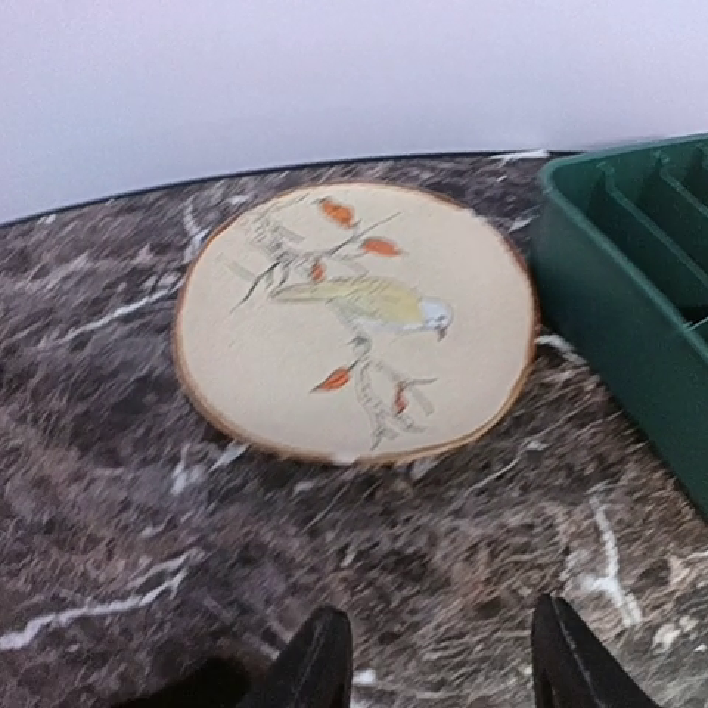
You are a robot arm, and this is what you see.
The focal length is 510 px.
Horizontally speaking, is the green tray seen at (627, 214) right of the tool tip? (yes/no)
Yes

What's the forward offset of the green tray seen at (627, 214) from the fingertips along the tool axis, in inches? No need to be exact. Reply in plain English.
To be level with the green tray seen at (627, 214), the gripper must still advance 9 in.

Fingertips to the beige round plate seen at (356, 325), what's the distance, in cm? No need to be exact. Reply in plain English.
The Euclidean distance from the gripper fingertips to the beige round plate seen at (356, 325) is 20 cm.

